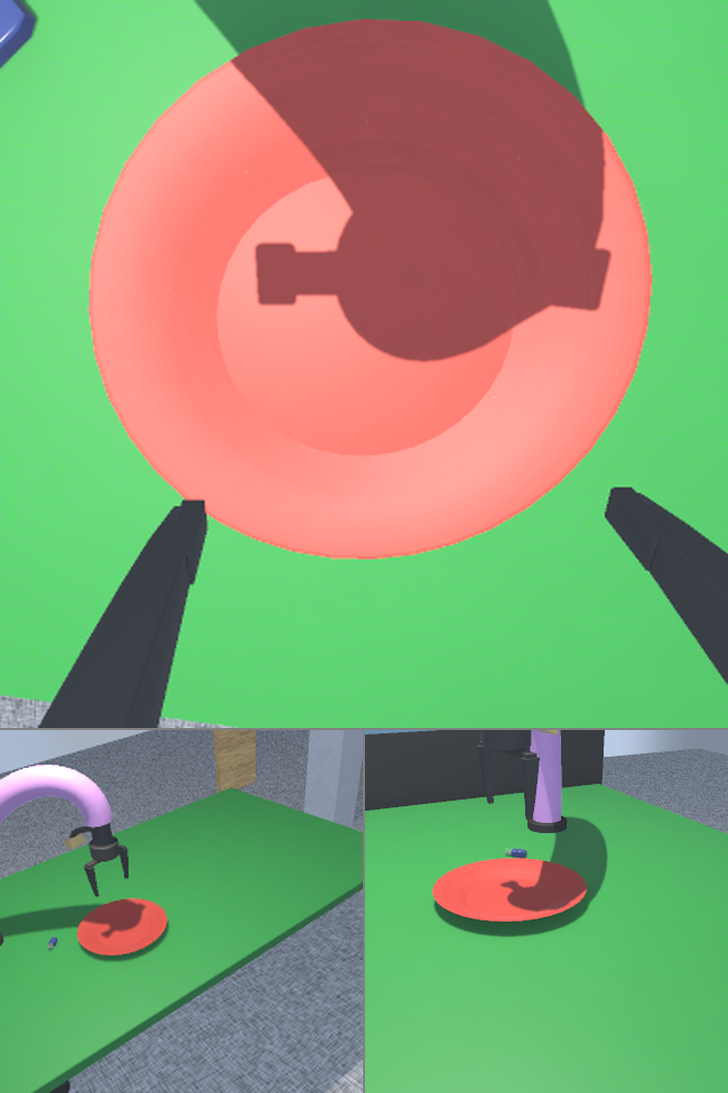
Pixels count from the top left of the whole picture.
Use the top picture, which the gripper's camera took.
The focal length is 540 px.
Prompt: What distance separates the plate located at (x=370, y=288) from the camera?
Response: 0.250 meters

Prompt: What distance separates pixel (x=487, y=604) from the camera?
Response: 0.334 meters

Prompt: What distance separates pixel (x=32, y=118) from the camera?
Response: 0.214 meters

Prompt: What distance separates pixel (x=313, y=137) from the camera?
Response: 0.218 meters

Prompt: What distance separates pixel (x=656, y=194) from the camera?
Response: 0.248 meters

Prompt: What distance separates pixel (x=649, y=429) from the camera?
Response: 0.294 meters

